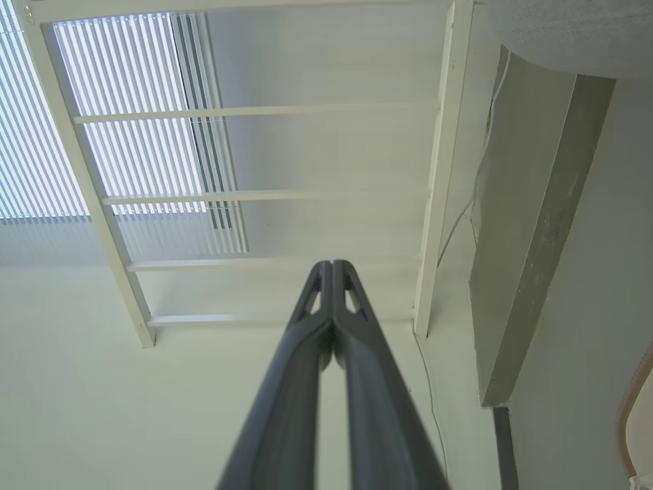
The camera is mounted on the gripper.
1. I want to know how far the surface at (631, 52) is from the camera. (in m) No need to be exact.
About 0.19 m.
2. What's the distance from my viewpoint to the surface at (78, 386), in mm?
About 989 mm.
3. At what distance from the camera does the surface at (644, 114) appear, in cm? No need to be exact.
About 49 cm.
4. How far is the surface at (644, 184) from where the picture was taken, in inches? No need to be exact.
About 20 in.
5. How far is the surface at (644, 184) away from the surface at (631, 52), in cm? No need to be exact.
About 44 cm.
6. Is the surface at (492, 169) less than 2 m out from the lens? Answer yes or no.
Yes.
